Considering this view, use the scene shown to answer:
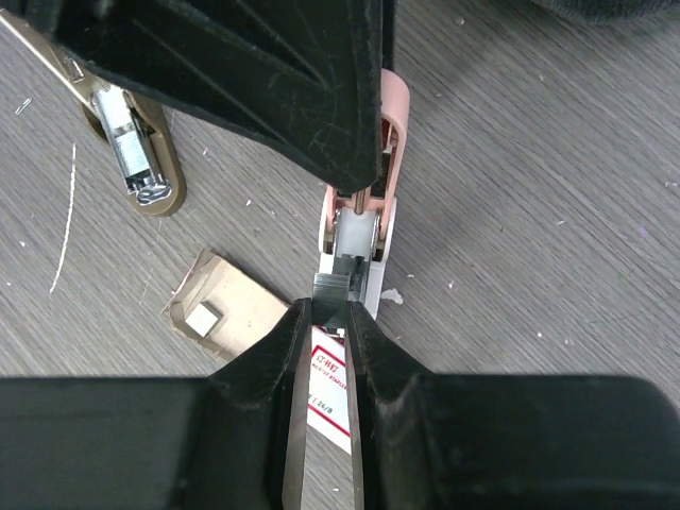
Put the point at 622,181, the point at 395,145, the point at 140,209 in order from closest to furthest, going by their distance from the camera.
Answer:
the point at 395,145 → the point at 622,181 → the point at 140,209

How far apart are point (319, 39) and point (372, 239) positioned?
8.7 cm

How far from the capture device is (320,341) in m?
0.19

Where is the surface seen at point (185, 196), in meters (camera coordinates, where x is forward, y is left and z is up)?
(0.210, 0.075, 0.032)

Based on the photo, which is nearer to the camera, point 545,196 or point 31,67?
point 545,196

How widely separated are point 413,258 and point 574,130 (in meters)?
0.09

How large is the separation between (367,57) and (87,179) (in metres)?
0.19

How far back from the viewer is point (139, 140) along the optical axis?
7.59 inches

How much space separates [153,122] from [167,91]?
12.2cm

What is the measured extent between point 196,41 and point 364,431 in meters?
0.08

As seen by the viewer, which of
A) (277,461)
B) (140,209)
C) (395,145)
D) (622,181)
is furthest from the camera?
(140,209)

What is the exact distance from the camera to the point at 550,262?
0.610 feet

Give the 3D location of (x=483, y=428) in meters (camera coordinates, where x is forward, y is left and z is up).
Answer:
(0.032, -0.011, -0.013)

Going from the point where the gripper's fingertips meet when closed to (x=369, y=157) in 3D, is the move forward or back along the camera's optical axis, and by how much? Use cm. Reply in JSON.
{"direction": "back", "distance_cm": 4.2}

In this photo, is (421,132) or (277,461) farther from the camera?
(421,132)

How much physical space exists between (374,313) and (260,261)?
6.3cm

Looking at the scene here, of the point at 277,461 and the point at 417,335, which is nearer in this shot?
the point at 277,461

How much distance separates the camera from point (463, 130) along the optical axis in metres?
0.19

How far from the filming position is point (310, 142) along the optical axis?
0.11 metres

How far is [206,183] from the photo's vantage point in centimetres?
20.8

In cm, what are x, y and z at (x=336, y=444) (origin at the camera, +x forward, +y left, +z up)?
(19.8, -0.1, -8.8)

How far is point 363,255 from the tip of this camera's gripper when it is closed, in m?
0.03

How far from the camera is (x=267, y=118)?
102 millimetres

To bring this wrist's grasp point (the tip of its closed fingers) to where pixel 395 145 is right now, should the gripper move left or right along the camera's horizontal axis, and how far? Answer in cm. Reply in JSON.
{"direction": "right", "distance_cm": 1.9}

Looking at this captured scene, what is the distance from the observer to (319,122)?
0.10 meters

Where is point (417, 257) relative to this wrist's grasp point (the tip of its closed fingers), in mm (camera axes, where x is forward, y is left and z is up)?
(44, -41, 19)

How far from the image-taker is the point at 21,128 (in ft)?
0.73
